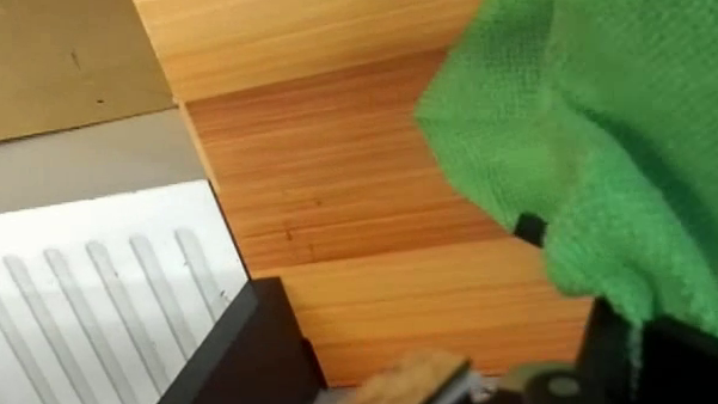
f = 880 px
Prompt: Given pixel (488, 298) and pixel (655, 167), return the one farther from the camera.
Response: pixel (488, 298)

Prompt: Is pixel (7, 46) more remote from the camera than pixel (69, 188)? Write 1 for yes and 0 for no.
Response: 1

Prompt: Give me the depth of pixel (452, 248).
Response: 26.4 cm

Prompt: Give the depth of pixel (293, 263) relative to the camera.
Response: 29.0 cm

Prompt: Estimate depth: pixel (546, 350).
Response: 26.8 cm

Prompt: Next, the distance between pixel (546, 350) and pixel (452, 248).
Response: 4.5 cm

